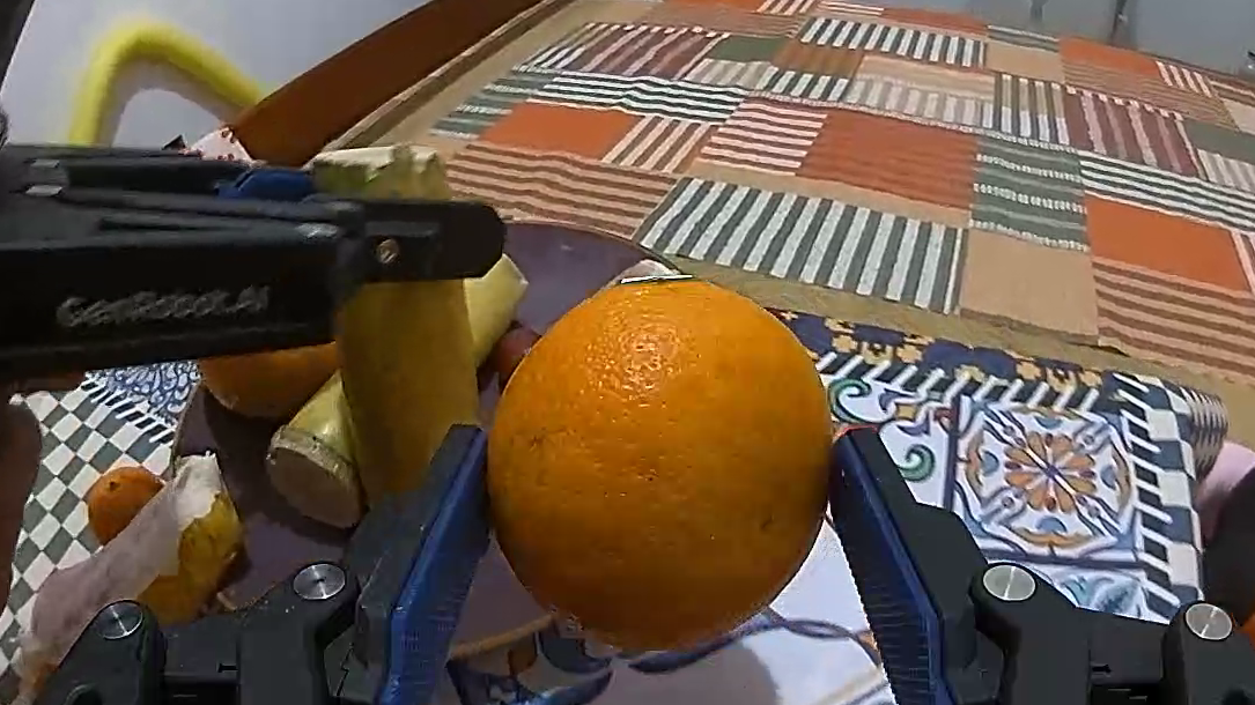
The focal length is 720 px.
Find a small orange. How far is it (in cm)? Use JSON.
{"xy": [662, 433], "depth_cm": 9.4}
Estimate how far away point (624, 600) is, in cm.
9.3
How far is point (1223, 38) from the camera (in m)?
1.43
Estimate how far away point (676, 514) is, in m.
0.09
